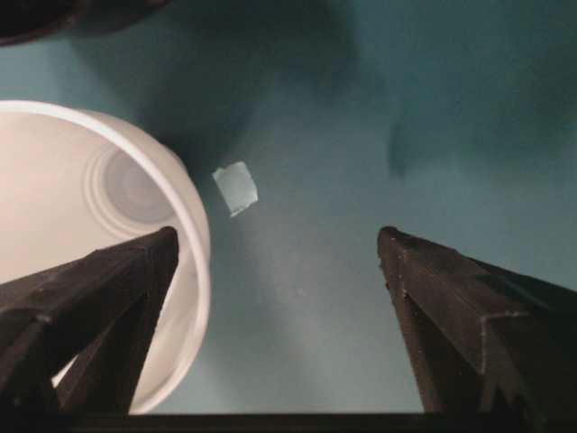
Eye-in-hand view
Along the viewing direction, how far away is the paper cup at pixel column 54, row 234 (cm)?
Estimated at 17.7 centimetres.
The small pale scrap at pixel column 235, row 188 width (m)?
Something like 0.013 metres.
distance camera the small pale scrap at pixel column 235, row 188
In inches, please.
Approximately 7.6 inches.
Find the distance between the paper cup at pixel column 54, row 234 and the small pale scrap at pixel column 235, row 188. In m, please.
approx 0.060 metres
